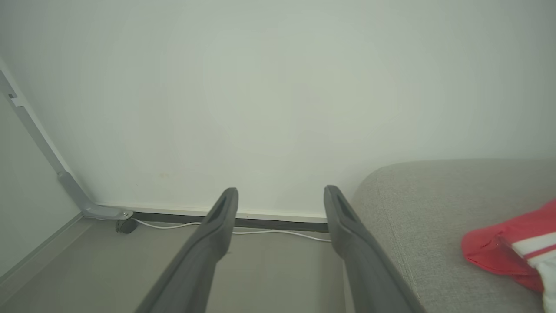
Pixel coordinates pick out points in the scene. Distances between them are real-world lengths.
How much is the distance from point (486, 215) to point (404, 167)?
Answer: 15.6 centimetres
how far is point (408, 262) from the grey seat at (434, 209) in real life
Answer: 8.7 centimetres
What distance separates point (362, 47) from the black caster at (124, 225)?
Answer: 93.1 centimetres
Is the grey seat at (434, 209) more remote from the camera than the black caster at (124, 225)? Yes or no?
Answer: No
Checking: how far is point (437, 132) from my camera right now?
Answer: 48.4 centimetres
Checking: how far is point (437, 132) from point (207, 28)?
Answer: 55.9 centimetres
